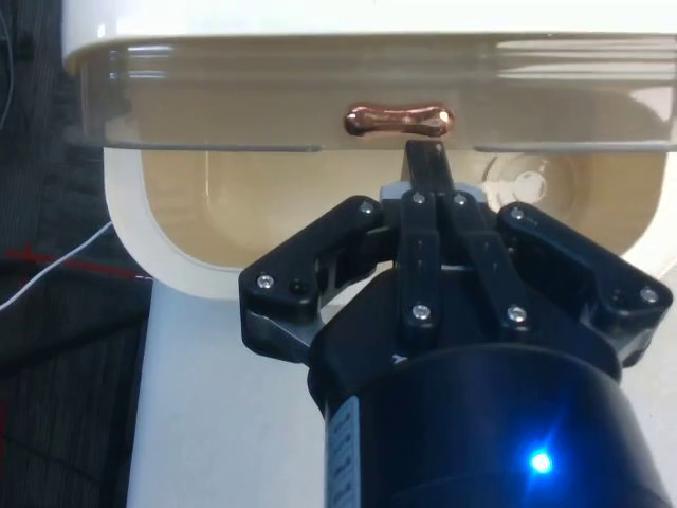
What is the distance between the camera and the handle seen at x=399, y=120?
Roughly 26.0 centimeters.
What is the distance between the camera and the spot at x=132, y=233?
Roughly 39.2 centimeters.
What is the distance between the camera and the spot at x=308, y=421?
Roughly 54.2 centimeters.
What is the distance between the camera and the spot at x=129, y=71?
Roughly 26.7 centimeters.
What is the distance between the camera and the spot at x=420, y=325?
Roughly 13.9 centimeters.
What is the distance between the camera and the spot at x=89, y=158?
Roughly 134.3 centimeters.
